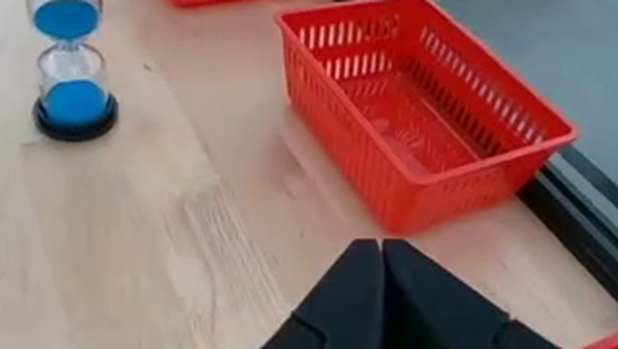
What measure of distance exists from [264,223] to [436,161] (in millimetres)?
115

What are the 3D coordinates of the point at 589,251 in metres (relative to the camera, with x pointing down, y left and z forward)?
(0.040, -0.148, 0.328)

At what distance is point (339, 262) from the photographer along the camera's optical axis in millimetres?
96

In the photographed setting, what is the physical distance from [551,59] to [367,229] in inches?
74.47

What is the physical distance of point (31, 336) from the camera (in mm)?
263

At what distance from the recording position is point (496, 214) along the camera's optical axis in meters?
0.350

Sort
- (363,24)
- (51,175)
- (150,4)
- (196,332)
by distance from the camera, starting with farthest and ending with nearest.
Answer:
(150,4)
(363,24)
(51,175)
(196,332)

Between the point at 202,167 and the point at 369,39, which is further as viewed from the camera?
the point at 369,39

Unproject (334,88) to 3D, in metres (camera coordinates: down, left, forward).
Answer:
(-0.045, -0.013, 0.326)

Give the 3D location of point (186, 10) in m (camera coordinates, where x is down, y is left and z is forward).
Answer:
(-0.120, 0.089, 0.460)

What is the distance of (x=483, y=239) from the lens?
0.334 meters

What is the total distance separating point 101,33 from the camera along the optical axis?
0.425 meters

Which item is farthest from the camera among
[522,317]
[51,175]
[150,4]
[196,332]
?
[150,4]

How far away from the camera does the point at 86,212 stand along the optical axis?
1.030 feet

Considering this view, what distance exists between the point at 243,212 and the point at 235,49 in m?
0.149

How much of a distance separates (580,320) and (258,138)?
198 millimetres

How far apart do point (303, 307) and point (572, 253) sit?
29.4 cm

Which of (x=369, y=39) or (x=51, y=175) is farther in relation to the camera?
(x=369, y=39)

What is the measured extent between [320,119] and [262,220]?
7.3 centimetres

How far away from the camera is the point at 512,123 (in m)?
0.356

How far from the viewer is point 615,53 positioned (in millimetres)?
2103

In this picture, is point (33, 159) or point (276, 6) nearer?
point (33, 159)

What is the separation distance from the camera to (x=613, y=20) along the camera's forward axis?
7.460ft
